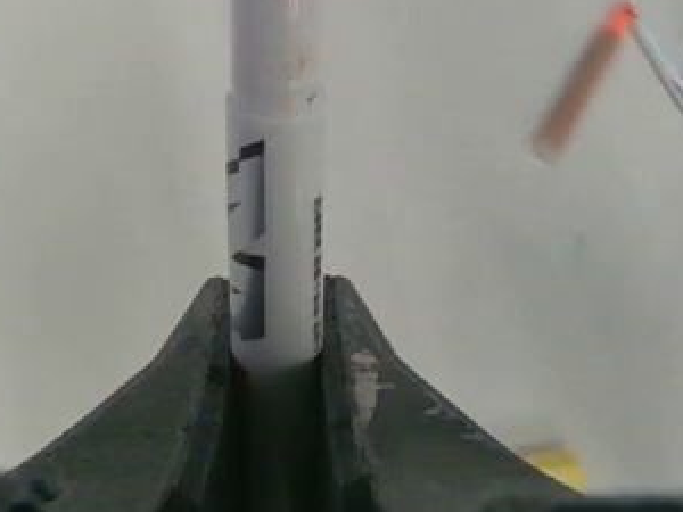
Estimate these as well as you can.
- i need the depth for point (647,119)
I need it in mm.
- Close to 496 mm.
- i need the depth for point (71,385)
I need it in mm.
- Close to 352 mm.
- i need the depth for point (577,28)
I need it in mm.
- Close to 486 mm.
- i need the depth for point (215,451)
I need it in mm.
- Close to 89 mm.
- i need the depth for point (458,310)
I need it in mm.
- Close to 429 mm.
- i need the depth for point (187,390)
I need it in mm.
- Close to 99 mm.
